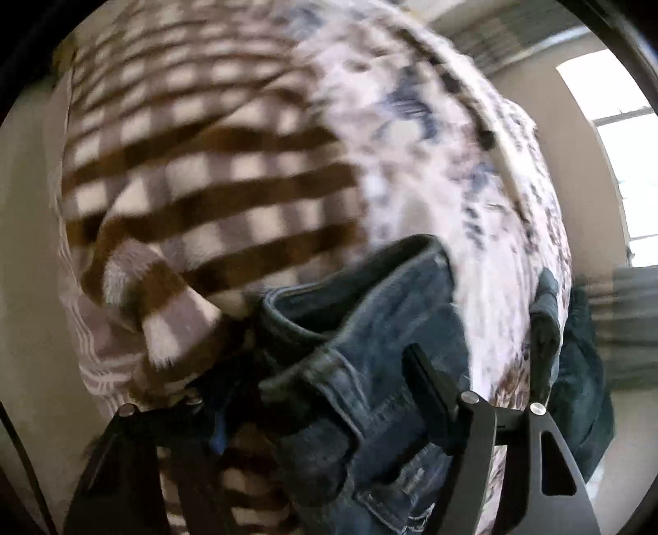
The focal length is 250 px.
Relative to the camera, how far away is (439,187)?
244mm

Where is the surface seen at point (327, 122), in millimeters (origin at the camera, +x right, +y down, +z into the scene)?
(-3, -126, 174)

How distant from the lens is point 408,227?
20.4 cm

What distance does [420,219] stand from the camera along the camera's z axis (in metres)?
0.216

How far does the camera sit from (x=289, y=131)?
0.153 m

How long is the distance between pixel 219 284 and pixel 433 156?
26.4 centimetres

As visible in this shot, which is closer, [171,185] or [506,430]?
[506,430]

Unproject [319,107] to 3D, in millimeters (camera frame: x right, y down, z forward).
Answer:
(-10, -141, 170)

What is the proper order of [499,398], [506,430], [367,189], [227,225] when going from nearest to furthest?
[506,430]
[227,225]
[367,189]
[499,398]

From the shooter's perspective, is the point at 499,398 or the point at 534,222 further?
the point at 534,222

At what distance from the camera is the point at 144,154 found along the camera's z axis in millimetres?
100

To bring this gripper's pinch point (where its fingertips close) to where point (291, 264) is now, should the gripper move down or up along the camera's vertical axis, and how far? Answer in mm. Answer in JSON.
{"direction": "up", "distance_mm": 44}

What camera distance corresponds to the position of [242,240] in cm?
13.0

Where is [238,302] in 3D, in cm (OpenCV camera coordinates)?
(-4.9, 1.2, 12.5)

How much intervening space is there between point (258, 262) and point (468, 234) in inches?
9.50

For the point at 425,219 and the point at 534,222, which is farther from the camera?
the point at 534,222

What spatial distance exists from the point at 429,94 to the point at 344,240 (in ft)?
0.961

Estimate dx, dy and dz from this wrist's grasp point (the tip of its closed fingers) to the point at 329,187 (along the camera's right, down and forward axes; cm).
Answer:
(-0.1, -9.9, 3.5)

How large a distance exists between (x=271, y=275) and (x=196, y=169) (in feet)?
0.252

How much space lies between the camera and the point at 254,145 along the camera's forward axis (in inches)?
5.44

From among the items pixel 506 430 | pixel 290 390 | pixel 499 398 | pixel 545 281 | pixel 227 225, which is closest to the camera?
pixel 506 430

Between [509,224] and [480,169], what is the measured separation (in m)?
0.107

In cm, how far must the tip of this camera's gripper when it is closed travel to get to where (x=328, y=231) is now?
7.3

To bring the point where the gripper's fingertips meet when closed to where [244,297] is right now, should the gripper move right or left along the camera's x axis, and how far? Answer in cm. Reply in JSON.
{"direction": "left", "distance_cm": 4.6}

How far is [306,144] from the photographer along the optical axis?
0.526ft

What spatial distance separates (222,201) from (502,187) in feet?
1.500

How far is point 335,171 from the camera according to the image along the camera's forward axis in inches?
6.74
